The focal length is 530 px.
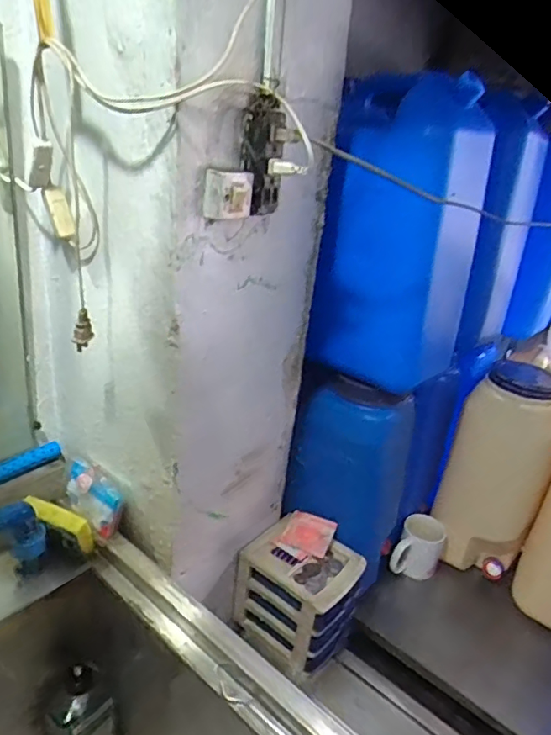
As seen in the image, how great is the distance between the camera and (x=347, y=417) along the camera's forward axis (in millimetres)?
857

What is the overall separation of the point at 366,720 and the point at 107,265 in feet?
2.483

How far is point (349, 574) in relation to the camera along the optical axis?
864 mm

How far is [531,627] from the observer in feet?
3.311

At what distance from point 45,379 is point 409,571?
0.793 metres

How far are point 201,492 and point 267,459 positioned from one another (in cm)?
13.5

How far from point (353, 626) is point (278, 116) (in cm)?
84.5

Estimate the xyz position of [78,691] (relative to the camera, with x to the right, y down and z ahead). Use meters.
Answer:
(-0.276, 0.454, 0.741)

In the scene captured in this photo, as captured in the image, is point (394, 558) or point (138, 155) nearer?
point (138, 155)

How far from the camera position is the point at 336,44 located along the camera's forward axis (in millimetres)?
586

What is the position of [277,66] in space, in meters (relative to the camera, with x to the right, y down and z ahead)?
(0.002, -0.294, 0.517)

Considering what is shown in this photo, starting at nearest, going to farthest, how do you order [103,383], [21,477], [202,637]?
[202,637]
[103,383]
[21,477]

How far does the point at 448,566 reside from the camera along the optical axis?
3.636ft

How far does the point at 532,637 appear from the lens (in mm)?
1001

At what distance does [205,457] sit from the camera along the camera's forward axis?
2.251 feet

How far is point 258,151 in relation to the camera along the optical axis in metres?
0.540

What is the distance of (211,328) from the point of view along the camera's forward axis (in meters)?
0.609

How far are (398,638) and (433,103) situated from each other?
93.3 centimetres

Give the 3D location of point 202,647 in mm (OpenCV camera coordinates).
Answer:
(-86, 328, 619)

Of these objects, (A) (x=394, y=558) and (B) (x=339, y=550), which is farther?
(A) (x=394, y=558)

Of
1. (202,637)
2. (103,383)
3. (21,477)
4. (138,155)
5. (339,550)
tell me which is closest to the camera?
(138,155)

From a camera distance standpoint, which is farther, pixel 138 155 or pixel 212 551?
pixel 212 551

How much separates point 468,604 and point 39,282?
98.0 cm
